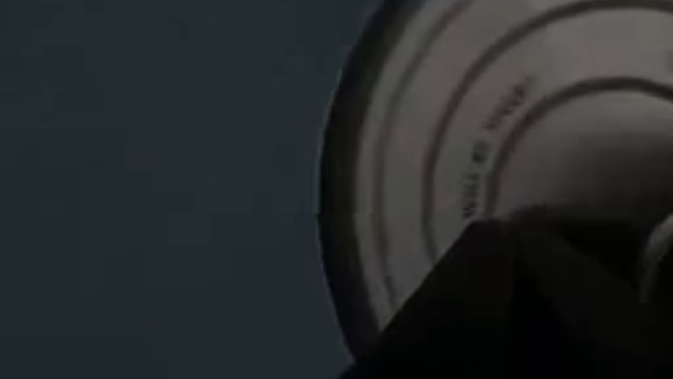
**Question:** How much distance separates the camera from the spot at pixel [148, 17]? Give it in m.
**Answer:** Approximately 0.19 meters.

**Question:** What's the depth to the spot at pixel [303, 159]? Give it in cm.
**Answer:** Approximately 17 centimeters.

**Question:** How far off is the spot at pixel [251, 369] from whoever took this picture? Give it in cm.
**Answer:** Approximately 19 centimeters.

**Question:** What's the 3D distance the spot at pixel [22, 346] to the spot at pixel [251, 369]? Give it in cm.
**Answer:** Approximately 8 centimeters.

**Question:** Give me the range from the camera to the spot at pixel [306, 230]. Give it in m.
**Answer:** Approximately 0.17 meters.

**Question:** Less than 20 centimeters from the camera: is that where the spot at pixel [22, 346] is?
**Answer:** No.

